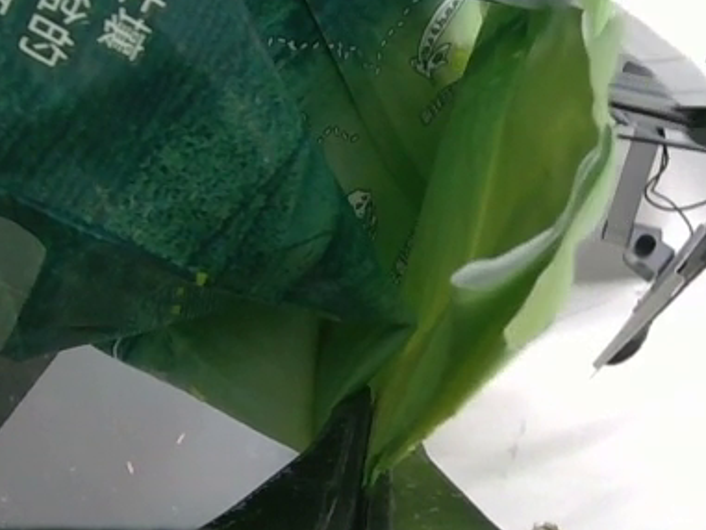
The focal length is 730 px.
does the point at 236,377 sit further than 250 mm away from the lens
No.

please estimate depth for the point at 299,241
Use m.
0.129 m.

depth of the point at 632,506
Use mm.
1206 mm.

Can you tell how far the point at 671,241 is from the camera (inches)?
33.7 in.

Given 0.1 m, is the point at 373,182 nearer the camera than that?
No.

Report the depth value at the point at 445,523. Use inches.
3.1 in.

